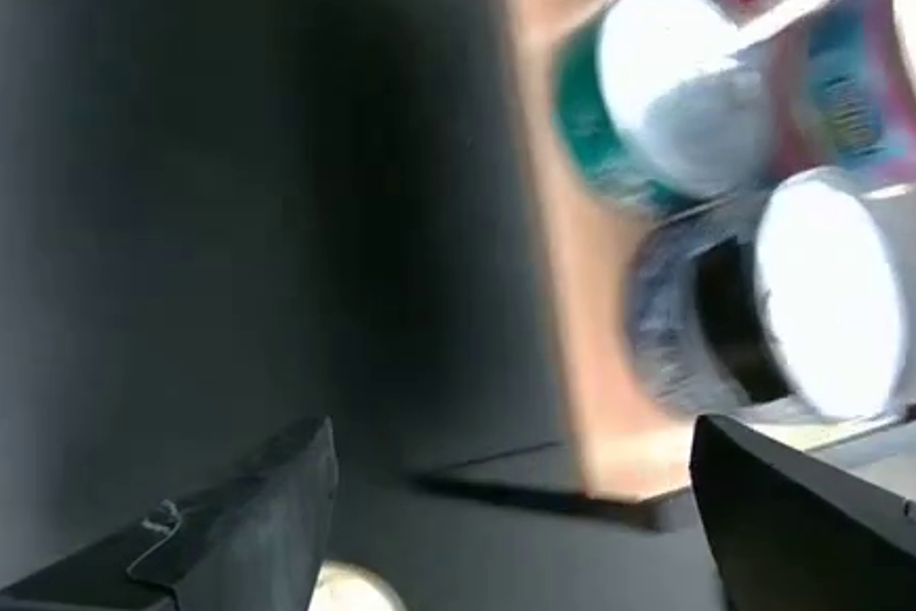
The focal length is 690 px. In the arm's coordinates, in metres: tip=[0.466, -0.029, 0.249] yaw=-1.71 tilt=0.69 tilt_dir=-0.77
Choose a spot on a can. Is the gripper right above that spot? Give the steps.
Can: at (666, 129)
Where the gripper would land: (260, 459)
Offset right in the picture ≈ 0.104 m
Offset up in the picture ≈ 0.114 m
Picture right, in the arm's axes = (cos(yaw), sin(yaw)) = (cos(-1.71), sin(-1.71)) = (-0.139, -0.990)
Picture up, in the arm's axes = (-sin(yaw), cos(yaw)) = (0.990, -0.139)
Move = offset right × picture right + offset up × picture up = 0.104 × (-0.139, -0.990) + 0.114 × (0.990, -0.139) = (0.098, -0.119) m
Target = tip + move = (0.466, -0.029) + (0.098, -0.119) = (0.564, -0.148) m
Distance to move = √(0.098² + (-0.119)²) = 0.154 m
Lined up (within 0.02 m)? 0.154 ≥ 0.02, so no
